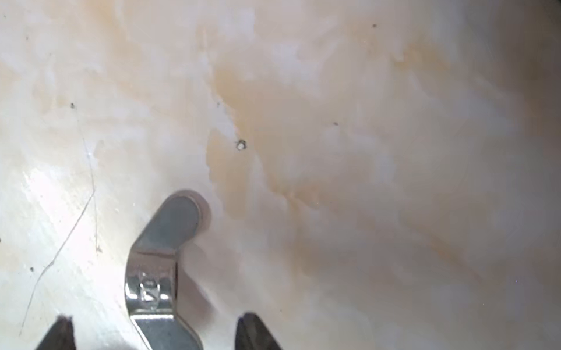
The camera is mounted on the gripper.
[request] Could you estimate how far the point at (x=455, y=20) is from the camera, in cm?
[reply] 14.7 centimetres
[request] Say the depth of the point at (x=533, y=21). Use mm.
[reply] 150 millimetres
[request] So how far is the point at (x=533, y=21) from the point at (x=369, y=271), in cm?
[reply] 9.1 centimetres
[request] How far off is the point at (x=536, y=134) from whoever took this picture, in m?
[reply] 0.153 metres
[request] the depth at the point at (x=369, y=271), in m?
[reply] 0.152 metres
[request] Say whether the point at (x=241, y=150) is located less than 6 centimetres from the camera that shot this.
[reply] no
